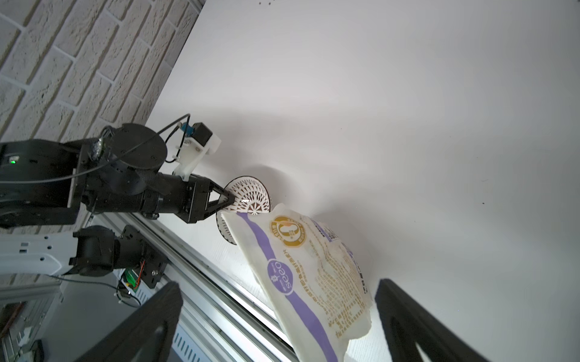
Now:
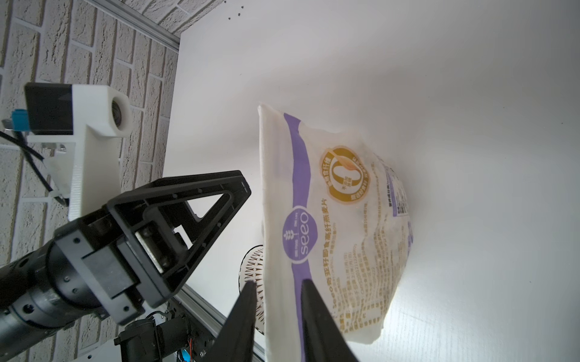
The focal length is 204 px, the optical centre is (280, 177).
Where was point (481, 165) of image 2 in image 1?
[407, 155]
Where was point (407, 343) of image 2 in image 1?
hidden
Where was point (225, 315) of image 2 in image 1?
[186, 244]
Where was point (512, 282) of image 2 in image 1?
[405, 225]
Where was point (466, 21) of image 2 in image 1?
[421, 70]
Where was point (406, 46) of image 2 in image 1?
[384, 72]
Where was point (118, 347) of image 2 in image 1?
[75, 239]
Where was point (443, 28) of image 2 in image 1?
[408, 69]
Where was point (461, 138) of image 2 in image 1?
[400, 137]
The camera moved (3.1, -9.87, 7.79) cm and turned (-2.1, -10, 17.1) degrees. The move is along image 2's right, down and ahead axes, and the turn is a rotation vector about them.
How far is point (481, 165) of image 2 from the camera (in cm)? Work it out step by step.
In image 1: (407, 155)
Lens distortion: small
Corrected for the turn = (407, 155) rotated by (2.1, 10, -17.1) degrees = (448, 96)
Disparity in y = 96 - 165 = -69 px
Pixels from centre = 96 - 177 = -81 px
Depth = (focal length × move down - pixels from centre × move ahead) / disparity = (204 × (-9.87) - (-81) × 7.79) / (-69) = (-2013.48 - (-630.99)) / (-69) = -1382.49 / (-69) = 20.0 cm
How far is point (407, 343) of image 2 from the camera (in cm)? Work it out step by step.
In image 1: hidden, so can't triangulate
Depth ≈ 23.1 cm
